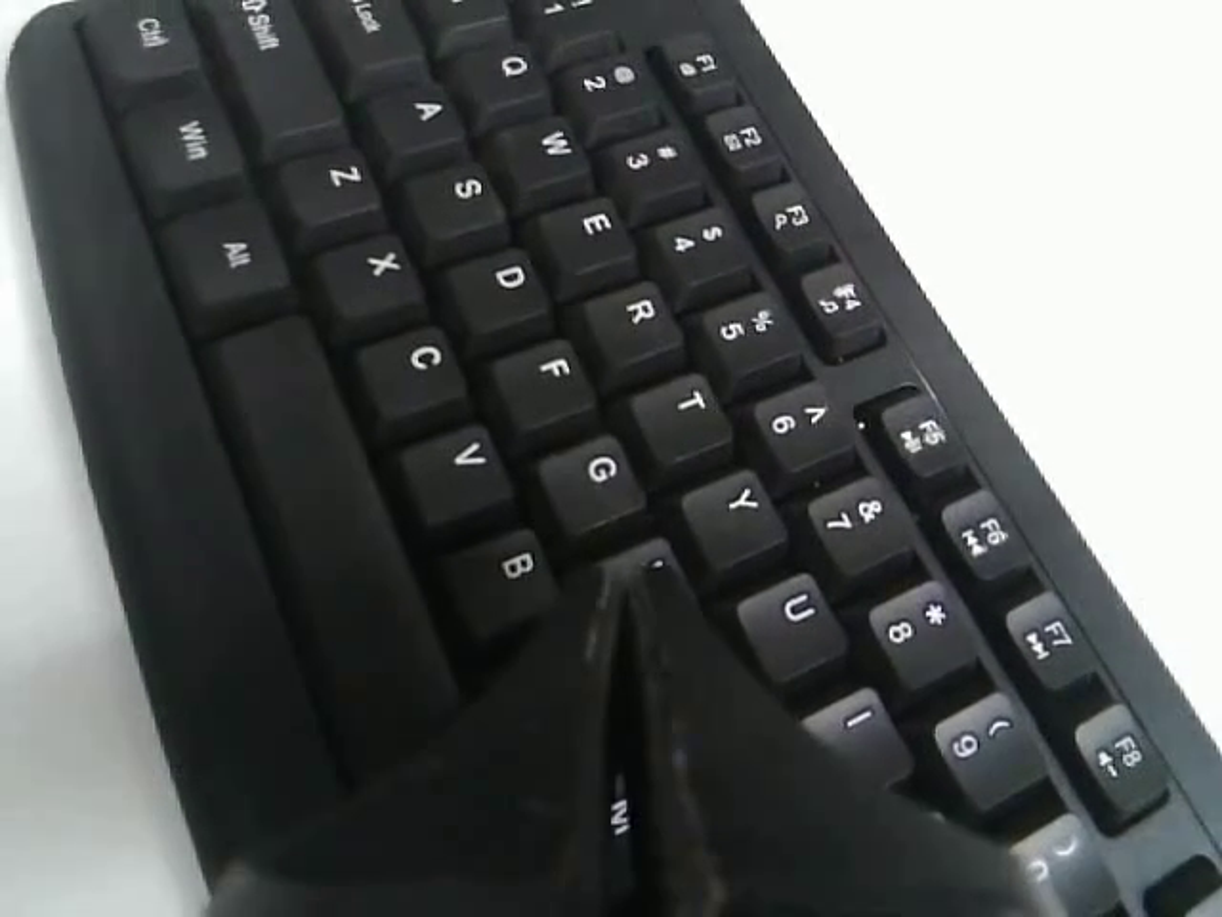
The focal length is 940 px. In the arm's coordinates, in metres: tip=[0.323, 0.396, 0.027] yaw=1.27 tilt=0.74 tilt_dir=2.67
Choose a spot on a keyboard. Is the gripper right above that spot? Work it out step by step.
Keyboard: pixel (455, 304)
Where the gripper would land: (596, 697)
Error right in the image ≈ -0.026 m
Error up in the image ≈ 0.063 m
Image right, in the arm's axes = (cos(yaw), sin(yaw)) = (cos(1.27), sin(1.27)) = (0.296, 0.955)
Image up, in the arm's axes = (-sin(yaw), cos(yaw)) = (-0.955, 0.296)
Move = error right · image right + error up · image up = -0.026 · (0.296, 0.955) + 0.063 · (-0.955, 0.296) = (-0.068, -0.006) m
Goal = tip + move = (0.323, 0.396) + (-0.068, -0.006) = (0.255, 0.390) m
Length of the move = √((-0.068)² + (-0.006)²) = 0.068 m
Lined up (within 0.02 m)? 0.068 ≥ 0.02, so no
